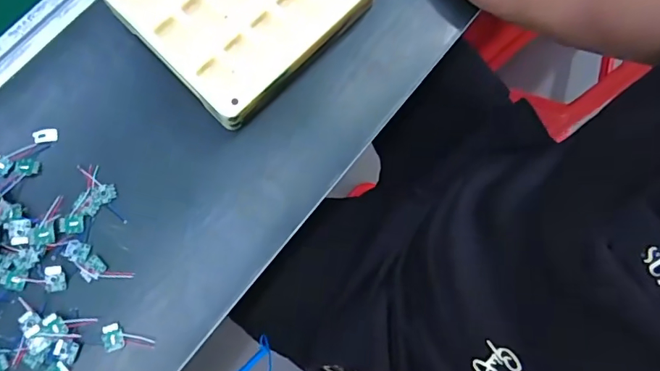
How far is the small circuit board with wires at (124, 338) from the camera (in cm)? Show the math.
Endpoints: (103, 348), (153, 341)
True size: about 4.2 cm
Apparent size = sqrt((153 - 103)^2 + (348 - 341)^2) = 50 px
Focal length: about 460 px
Distance from the camera = focal length * true size / apparent size = 460 * 4.2 / 50 = 38.6 cm
